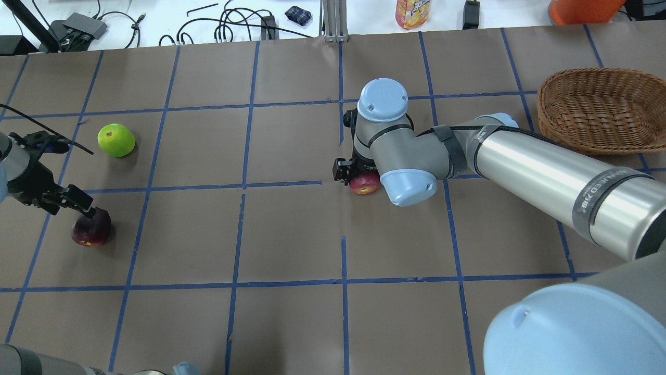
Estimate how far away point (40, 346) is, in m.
0.77
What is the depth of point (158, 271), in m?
0.81
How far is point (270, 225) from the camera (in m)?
0.85
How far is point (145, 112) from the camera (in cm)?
100.3
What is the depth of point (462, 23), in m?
1.16
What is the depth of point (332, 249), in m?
0.82
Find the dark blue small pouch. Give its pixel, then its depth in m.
(300, 16), 1.208 m
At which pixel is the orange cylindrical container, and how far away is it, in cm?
(561, 12), 110.5 cm
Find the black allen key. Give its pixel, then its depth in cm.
(210, 5), 128.5 cm
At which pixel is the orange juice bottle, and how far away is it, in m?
(409, 14), 1.162 m
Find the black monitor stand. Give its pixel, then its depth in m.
(9, 45), 1.162 m
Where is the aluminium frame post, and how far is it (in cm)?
(335, 11), 97.6 cm
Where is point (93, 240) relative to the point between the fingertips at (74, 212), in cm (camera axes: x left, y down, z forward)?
-3.3, 6.5, 1.4
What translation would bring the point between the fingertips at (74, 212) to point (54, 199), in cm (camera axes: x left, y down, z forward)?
-1.6, -3.0, -7.9
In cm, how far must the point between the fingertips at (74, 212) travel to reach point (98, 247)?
9.9
